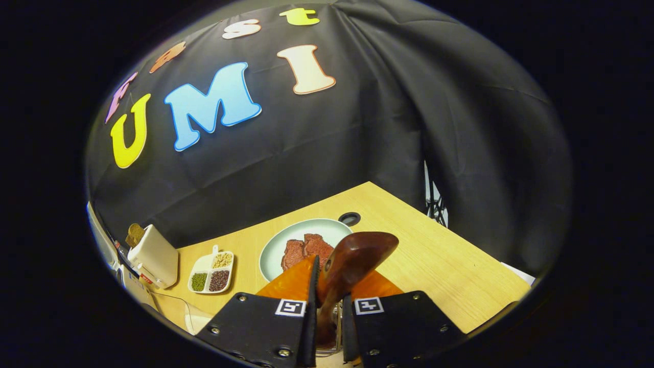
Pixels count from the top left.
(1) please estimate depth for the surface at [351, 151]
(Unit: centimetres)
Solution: 57.3
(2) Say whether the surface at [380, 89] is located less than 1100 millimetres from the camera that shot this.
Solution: yes
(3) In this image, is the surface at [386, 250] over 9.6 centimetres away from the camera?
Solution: no
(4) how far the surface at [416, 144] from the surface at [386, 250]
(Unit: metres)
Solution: 0.622
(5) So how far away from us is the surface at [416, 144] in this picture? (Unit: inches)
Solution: 21.7
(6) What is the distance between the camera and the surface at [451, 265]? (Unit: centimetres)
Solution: 17.3
